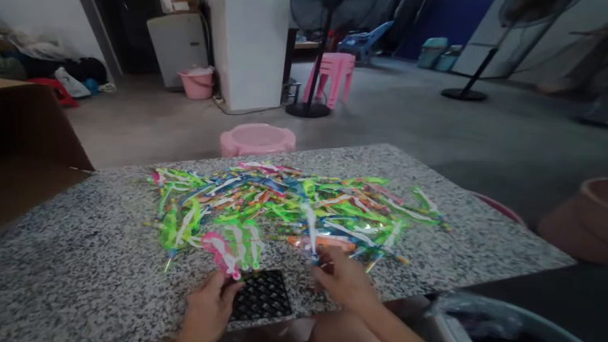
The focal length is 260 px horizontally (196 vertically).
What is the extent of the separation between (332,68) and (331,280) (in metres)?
2.561

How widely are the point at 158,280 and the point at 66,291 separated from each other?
0.522 ft

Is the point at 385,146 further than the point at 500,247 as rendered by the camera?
Yes

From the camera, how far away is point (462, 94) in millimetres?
3587

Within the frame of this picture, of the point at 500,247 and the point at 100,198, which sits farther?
the point at 500,247

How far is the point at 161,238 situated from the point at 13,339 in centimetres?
27.9

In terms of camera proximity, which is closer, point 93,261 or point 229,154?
point 93,261

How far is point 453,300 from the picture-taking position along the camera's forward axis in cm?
65.9

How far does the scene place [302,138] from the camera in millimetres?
2137

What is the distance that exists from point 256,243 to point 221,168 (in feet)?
1.379

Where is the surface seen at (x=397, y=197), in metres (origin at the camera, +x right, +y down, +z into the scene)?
(0.229, 0.093, 0.722)

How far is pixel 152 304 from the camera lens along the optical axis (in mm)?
362

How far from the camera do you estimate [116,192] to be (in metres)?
0.590

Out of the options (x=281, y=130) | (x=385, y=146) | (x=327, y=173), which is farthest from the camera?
(x=281, y=130)

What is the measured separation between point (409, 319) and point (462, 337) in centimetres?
12.9

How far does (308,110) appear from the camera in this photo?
2558 millimetres

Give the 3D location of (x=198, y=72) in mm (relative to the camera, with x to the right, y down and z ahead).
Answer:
(-1075, -1326, 2491)

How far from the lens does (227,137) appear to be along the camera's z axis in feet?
3.516

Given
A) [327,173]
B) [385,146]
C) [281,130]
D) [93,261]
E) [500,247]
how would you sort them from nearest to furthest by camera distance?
[93,261]
[500,247]
[327,173]
[385,146]
[281,130]

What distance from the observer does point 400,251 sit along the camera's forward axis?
1.844ft

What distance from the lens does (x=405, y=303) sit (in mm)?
741

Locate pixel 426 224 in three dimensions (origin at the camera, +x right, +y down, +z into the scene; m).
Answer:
(0.271, 0.165, 0.654)

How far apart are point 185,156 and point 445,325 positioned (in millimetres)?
1580
